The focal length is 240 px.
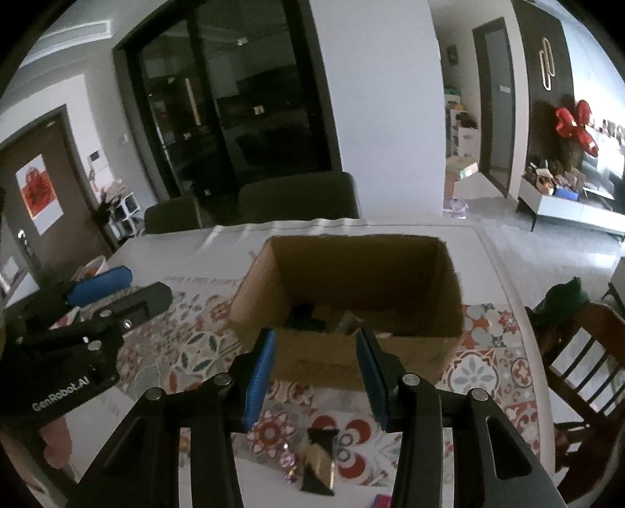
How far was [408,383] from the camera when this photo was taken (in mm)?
72

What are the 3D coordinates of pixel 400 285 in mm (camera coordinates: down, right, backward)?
(23, 118, -326)

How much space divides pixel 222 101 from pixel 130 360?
4.935 ft

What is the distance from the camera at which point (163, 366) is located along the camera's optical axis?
361 millimetres

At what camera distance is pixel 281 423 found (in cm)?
26.9

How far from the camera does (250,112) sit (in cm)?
120.8

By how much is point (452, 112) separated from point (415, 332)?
12.025 feet

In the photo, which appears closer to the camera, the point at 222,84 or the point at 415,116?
the point at 415,116

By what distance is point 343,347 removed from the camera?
0.666 ft

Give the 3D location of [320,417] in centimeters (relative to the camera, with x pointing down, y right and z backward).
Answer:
(19.1, 0.6, -27.0)

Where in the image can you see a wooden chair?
(578,360)

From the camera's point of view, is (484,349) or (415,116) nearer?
(484,349)

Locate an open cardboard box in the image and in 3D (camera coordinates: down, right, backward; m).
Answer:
[352, 305], at (0.057, 0.056, -0.376)

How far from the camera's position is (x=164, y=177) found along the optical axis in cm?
160.8

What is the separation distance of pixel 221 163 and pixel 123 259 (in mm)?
1028

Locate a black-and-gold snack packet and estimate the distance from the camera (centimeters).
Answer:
(318,461), 21.5 centimeters

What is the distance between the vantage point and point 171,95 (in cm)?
116.3

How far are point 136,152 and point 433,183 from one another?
2.171 meters

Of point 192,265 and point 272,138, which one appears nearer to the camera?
point 192,265

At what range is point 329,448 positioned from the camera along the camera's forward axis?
227 mm
